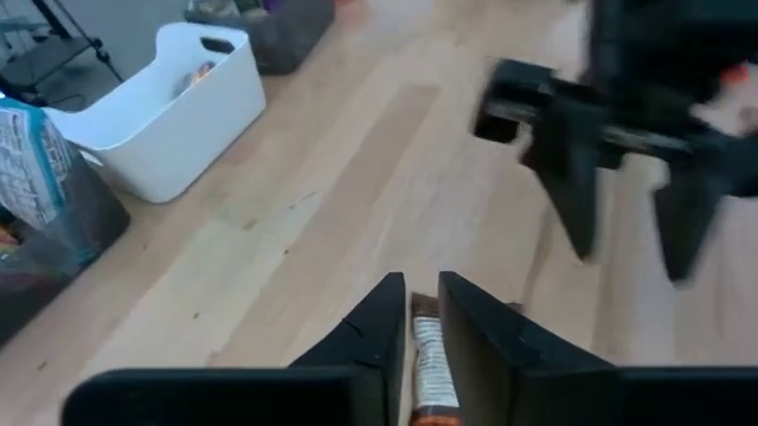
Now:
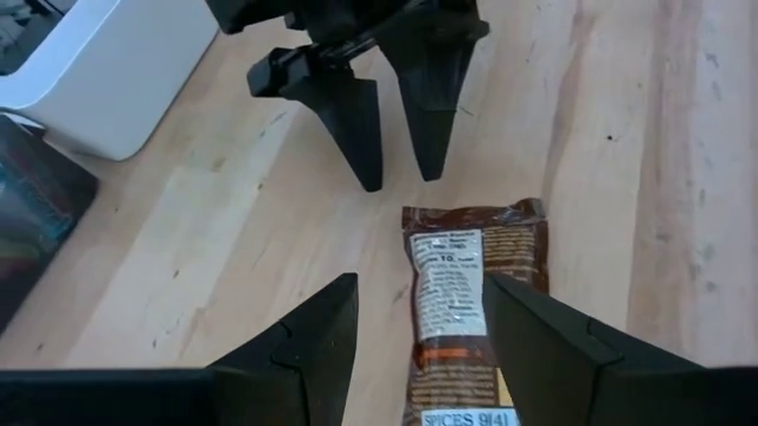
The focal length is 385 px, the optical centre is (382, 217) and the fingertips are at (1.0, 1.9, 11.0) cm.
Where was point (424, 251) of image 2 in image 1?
[427, 332]
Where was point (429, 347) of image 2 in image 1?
[424, 414]
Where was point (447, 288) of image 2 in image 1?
[444, 366]
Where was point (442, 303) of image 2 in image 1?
[440, 378]
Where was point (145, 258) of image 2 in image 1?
[164, 297]
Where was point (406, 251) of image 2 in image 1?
[410, 330]
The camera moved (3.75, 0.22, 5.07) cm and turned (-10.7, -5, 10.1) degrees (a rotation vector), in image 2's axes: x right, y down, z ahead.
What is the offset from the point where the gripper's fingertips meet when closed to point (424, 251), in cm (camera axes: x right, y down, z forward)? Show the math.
Same point in image 1: (427, 332)
Lens distortion: small
Without the rotation = (427, 332) rotated by (10.7, 5, -10.1) degrees = (472, 246)
Parallax in x = 472 − 424 = 48 px
Pixels from centre = 472 − 382 = 90 px
Depth = (focal length × move right − pixels from centre × move ahead) ÷ parallax = (385 × 3.75 − 90 × 5.07) ÷ 48 = (1443.75 − 456.3) ÷ 48 = 987.45 ÷ 48 = 20.6 cm
Right of the camera = (x − centre x) × depth ÷ focal length = (424 − 382) × 20.6 ÷ 385 = 2.2 cm
Down from the camera = (y − centre y) × depth ÷ focal length = (251 − 217) × 20.6 ÷ 385 = 1.8 cm
From the fingertips = (right, down, depth) − fingertips = (2.2, 1.8, 20.6) − (1.0, 1.9, 11.0) = (1.2, -0.1, 9.6) cm
Between the fingers? no
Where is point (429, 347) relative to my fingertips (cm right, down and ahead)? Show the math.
Same point in image 1: (424, 414)
Lens distortion: small
Without the rotation = (424, 414) rotated by (10.7, 5, -10.1) degrees = (480, 321)
Parallax in x = 480 − 429 = 51 px
Pixels from centre = 480 − 382 = 98 px
Depth = (focal length × move right − pixels from centre × move ahead) ÷ parallax = (385 × 3.75 − 98 × 5.07) ÷ 51 = (1443.75 − 496.86) ÷ 51 = 946.89 ÷ 51 = 18.6 cm
Right of the camera = (x − centre x) × depth ÷ focal length = (429 − 382) × 18.6 ÷ 385 = 2.3 cm
Down from the camera = (y − centre y) × depth ÷ focal length = (347 − 217) × 18.6 ÷ 385 = 6.3 cm
From the fingertips = (right, down, depth) − fingertips = (2.3, 6.3, 18.6) − (1.0, 1.9, 11.0) = (1.3, 4.4, 7.6) cm
Between the fingers? no
